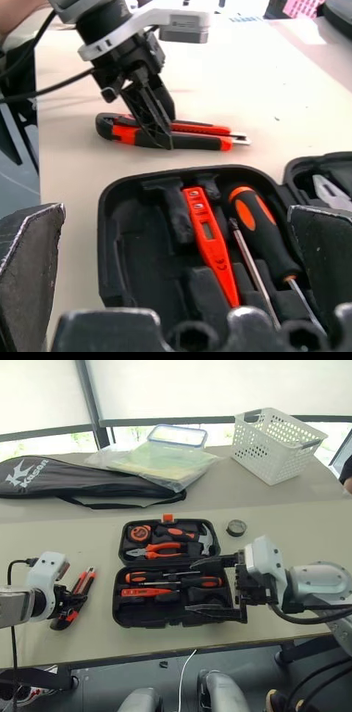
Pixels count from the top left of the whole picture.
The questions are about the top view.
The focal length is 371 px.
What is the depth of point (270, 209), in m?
0.282
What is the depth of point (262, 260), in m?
0.248
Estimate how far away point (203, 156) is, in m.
0.356
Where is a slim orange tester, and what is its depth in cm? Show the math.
Position in the image: (209, 239)
Edge pixels: (199, 251), (225, 242)
Span in pixels = √((225 - 199)² + (251 - 242)²) = 28 px
True span ≈ 2.0 cm
Distance = focal length · true span / span in pixels = 371 · 2.0 / 28 = 26.5 cm
